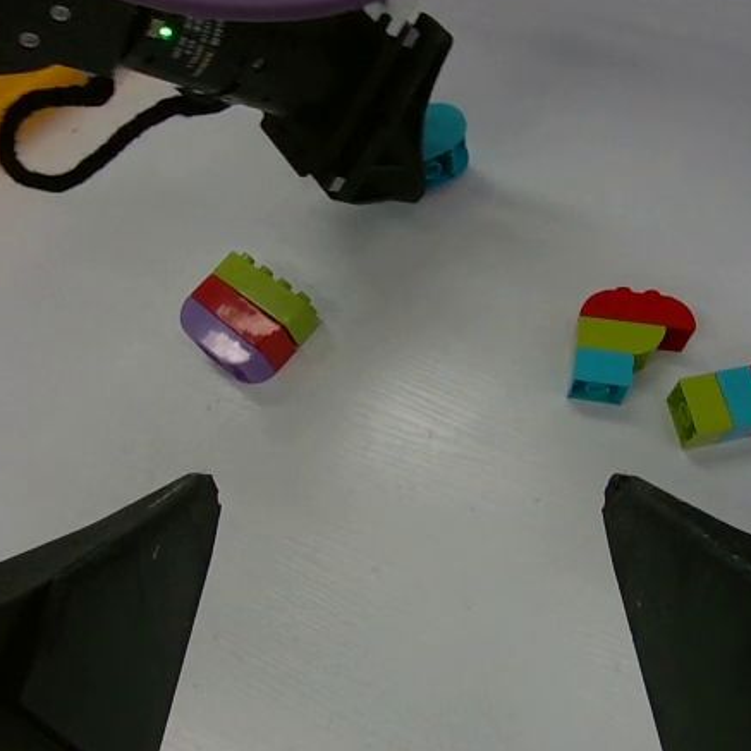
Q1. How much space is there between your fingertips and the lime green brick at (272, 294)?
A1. 27.7cm

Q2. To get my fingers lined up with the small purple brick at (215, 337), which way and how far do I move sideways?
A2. 11.3cm to the left

